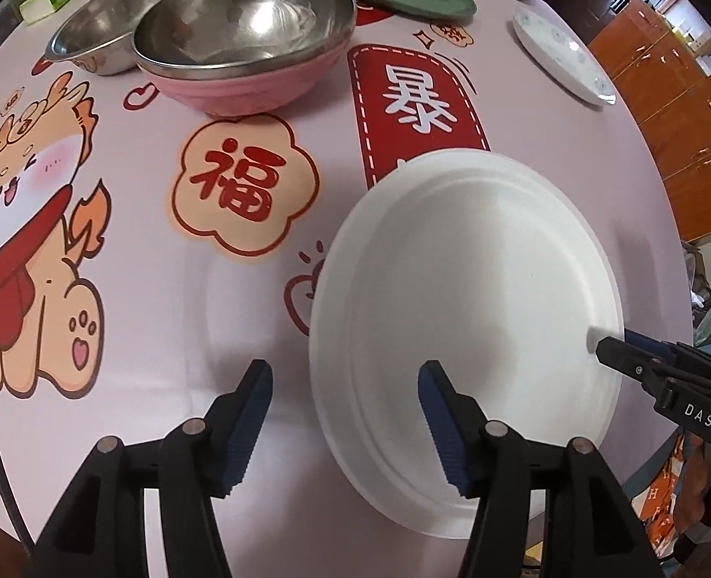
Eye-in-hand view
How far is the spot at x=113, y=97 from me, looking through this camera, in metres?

Approximately 0.143 m.

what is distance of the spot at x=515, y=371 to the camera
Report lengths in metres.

Roughly 0.165 m from the viewpoint.

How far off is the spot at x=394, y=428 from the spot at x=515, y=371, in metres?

About 0.081 m.

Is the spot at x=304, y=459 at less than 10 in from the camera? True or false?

true

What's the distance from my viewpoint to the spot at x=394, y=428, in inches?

Approximately 5.7 in.

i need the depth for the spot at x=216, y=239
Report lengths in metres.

0.144 m from the camera.

